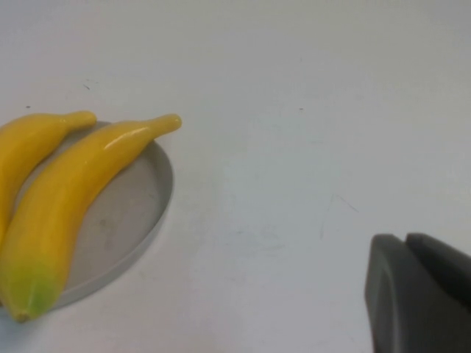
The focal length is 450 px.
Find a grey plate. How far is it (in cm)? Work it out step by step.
Position in the image: (140, 212)
Edge pixels: (58, 307), (169, 160)
Size in pixels = √((169 − 58)² + (307 − 160)²) = 184 px
Real size ≈ 13.7 cm
Distance from the camera = focal length × real size / size in pixels = 450 × 13.7 / 184 = 33.5 cm
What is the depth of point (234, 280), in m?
0.28
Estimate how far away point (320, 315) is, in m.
0.26
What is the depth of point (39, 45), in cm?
56.8
